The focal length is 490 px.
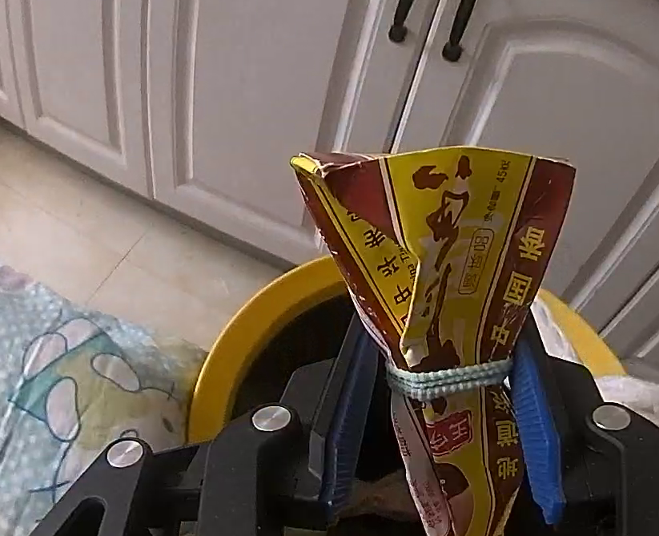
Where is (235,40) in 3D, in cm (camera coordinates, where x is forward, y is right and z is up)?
(57.2, -13.0, 28.0)

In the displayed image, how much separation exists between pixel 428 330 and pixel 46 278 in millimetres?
947

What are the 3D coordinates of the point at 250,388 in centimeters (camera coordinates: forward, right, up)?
(27.5, -4.7, -6.9)

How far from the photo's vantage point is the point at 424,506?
0.376 ft

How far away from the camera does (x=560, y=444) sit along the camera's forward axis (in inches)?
2.82

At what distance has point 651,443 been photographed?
2.53 inches

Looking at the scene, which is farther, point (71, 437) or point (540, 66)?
point (540, 66)

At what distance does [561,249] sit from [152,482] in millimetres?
622

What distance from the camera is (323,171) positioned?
0.089 meters

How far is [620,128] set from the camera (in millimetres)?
451

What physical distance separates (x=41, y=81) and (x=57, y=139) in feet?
0.436

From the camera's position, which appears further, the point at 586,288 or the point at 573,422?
the point at 586,288

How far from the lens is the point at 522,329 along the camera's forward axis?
0.104 meters

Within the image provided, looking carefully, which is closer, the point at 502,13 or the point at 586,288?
the point at 502,13

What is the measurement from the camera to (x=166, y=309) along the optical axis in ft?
2.830

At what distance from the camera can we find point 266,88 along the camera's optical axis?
60.6cm

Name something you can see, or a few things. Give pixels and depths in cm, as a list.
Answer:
- yellow trash bin (244, 332): 27.3 cm
- wrapper (456, 274): 9.5 cm

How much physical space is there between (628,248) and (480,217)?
578 millimetres
